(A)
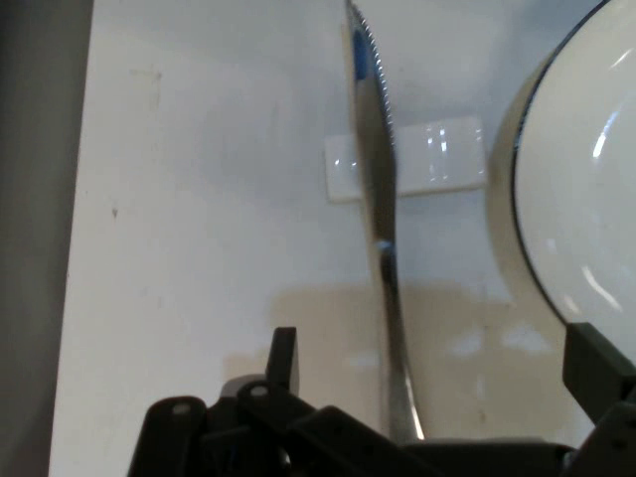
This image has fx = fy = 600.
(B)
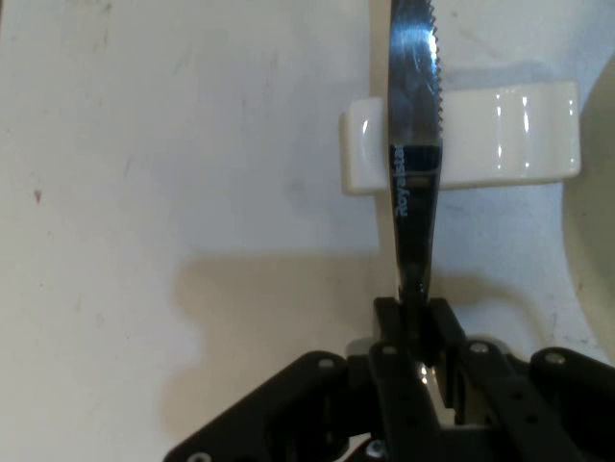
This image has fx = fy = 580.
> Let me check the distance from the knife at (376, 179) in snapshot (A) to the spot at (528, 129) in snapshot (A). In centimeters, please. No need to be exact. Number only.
7
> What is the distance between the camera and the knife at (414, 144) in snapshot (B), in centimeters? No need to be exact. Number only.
16
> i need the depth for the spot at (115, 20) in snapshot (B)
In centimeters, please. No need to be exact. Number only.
22
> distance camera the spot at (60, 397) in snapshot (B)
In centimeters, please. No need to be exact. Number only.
23
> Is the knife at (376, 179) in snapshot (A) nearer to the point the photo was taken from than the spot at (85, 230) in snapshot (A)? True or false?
true
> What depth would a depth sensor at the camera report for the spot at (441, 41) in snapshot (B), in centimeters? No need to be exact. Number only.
21
